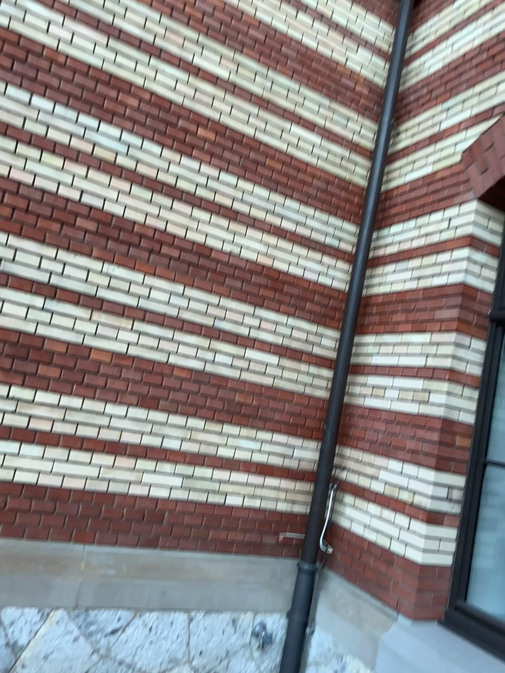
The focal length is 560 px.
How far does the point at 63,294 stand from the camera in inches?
122

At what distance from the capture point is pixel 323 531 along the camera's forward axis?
362 cm

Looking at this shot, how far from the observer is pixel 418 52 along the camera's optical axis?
13.0 feet

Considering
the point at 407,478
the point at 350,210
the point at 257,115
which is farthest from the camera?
the point at 350,210

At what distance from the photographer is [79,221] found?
3.15m

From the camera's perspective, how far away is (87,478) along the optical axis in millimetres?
3100

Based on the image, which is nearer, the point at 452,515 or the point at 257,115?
the point at 452,515

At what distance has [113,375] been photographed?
319cm

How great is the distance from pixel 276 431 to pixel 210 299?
0.97 metres

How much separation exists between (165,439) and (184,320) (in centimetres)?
72

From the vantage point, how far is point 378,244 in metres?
3.93

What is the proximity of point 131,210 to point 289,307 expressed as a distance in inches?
47.5

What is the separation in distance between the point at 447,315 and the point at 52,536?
254 centimetres

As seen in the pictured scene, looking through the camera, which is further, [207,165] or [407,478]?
[207,165]

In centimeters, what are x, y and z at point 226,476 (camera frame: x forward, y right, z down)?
(350, -16, 92)

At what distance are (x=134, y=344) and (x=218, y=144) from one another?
139cm

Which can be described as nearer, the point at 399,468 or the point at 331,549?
the point at 399,468

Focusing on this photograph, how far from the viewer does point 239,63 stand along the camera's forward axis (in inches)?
144

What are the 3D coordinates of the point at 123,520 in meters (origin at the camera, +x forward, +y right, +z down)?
(3.18, -0.73, 1.10)

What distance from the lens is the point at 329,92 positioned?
3975mm

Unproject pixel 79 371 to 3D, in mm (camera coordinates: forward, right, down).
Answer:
(3107, -966, 232)

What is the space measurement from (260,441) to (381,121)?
8.16 ft

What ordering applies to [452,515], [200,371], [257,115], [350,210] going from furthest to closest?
[350,210], [257,115], [200,371], [452,515]
